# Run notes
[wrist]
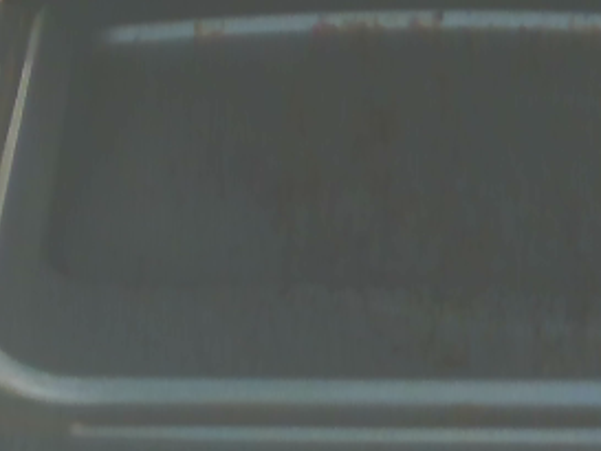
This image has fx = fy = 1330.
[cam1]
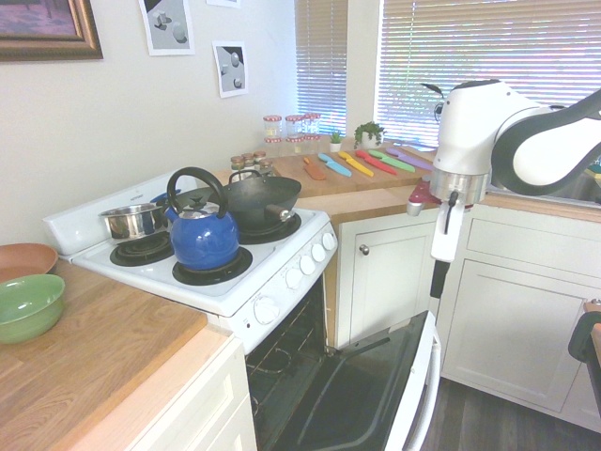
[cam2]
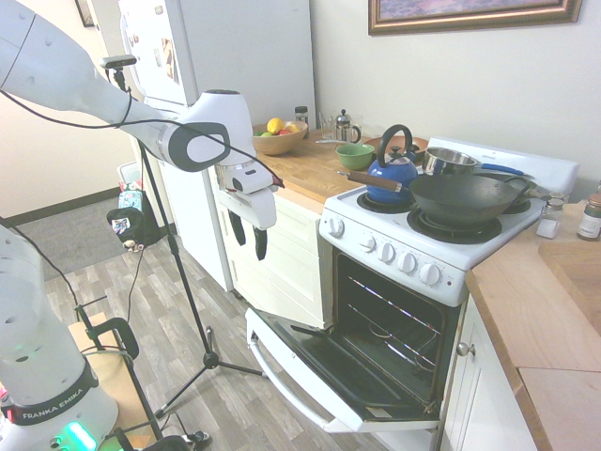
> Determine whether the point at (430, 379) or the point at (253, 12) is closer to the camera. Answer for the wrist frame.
The point at (430, 379)
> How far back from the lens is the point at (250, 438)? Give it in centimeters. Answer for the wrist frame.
Around 46.2 centimetres
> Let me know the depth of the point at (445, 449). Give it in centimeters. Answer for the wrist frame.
Around 46.3 centimetres
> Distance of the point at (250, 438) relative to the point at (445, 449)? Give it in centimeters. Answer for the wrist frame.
Around 6.8 centimetres
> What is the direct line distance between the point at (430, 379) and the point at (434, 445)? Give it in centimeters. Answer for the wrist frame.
Around 3.2 centimetres
